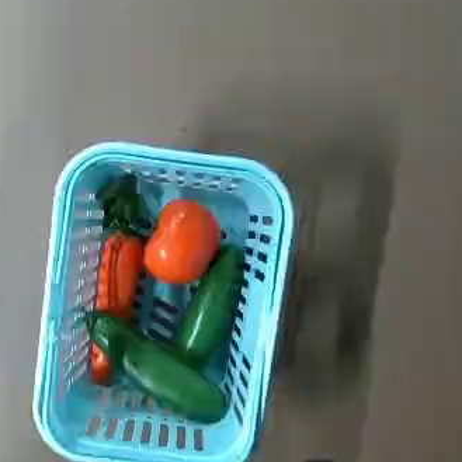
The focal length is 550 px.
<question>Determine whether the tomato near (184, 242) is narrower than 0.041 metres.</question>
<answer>No.</answer>
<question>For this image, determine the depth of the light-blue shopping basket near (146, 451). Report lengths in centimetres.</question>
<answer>I'd say 47.7 centimetres.</answer>
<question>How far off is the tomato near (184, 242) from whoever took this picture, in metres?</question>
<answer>Its depth is about 0.526 metres.</answer>
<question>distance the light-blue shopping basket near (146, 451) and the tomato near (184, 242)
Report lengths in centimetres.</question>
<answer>That's roughly 19.6 centimetres.</answer>
